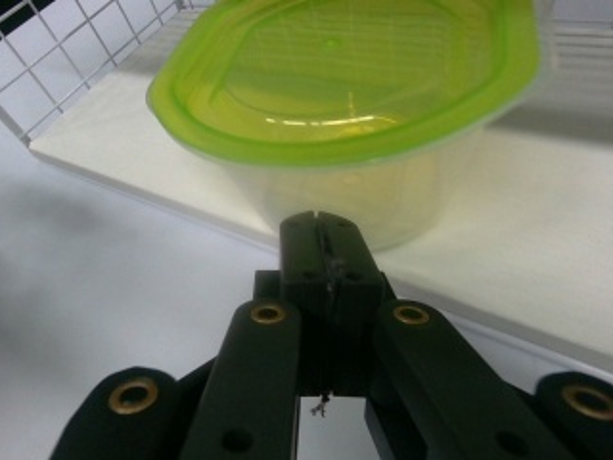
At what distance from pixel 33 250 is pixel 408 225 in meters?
0.179

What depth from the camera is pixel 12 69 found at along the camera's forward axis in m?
0.330

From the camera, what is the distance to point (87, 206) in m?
0.210

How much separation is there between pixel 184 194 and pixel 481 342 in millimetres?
130

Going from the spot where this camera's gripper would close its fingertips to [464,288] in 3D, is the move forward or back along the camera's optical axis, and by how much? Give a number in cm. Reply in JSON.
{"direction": "forward", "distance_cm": 2.2}

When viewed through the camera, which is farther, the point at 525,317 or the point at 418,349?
the point at 525,317

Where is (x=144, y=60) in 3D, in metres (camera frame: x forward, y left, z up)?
(0.264, 0.106, 0.111)

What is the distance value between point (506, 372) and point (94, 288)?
16.1 centimetres

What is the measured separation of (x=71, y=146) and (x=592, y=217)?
9.47 inches

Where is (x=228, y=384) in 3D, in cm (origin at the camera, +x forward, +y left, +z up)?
(5.7, 1.1, -2.1)

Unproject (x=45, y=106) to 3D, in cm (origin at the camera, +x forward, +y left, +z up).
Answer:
(27.9, 18.5, 8.8)

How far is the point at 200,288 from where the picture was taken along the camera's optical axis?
0.548 feet

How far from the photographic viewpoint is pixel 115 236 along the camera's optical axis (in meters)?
0.193

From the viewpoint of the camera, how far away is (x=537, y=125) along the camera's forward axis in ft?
0.555

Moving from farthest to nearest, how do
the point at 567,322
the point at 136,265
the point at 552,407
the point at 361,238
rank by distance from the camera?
1. the point at 136,265
2. the point at 567,322
3. the point at 361,238
4. the point at 552,407

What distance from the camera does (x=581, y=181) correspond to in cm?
15.0

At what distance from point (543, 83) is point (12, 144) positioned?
304 millimetres

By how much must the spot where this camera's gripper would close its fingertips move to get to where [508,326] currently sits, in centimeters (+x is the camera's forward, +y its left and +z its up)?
(1.7, -6.1, -2.3)

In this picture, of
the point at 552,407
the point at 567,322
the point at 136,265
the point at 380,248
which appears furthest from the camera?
the point at 136,265

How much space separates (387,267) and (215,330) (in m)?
0.067

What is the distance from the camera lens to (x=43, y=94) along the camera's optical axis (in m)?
0.290

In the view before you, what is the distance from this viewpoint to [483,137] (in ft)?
0.559

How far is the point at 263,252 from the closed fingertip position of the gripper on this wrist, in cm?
6.2

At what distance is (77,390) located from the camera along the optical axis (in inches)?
5.86

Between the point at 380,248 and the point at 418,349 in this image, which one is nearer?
the point at 418,349

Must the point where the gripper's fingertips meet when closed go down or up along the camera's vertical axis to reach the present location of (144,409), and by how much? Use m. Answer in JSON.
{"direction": "down", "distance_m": 0.018}

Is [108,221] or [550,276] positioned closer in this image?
[550,276]
